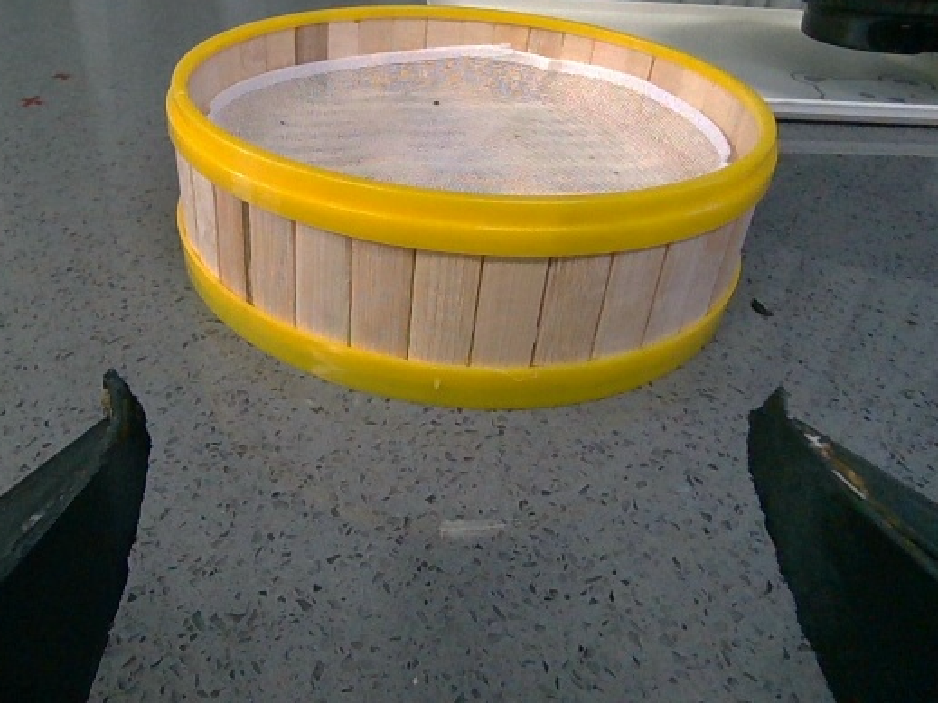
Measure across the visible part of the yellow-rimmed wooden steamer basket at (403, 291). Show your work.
Physical span ≈ 17.5 cm
Edges: (181, 182), (744, 231)
Apparent span = √((744 - 181)² + (231 - 182)²) = 565 px
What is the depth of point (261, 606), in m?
0.15
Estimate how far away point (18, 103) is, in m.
0.41
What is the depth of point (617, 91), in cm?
33.9
